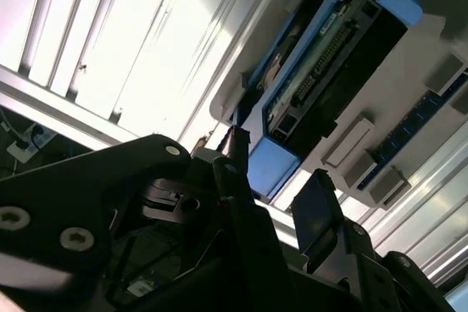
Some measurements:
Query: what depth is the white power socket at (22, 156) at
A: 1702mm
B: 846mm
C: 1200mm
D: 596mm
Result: C
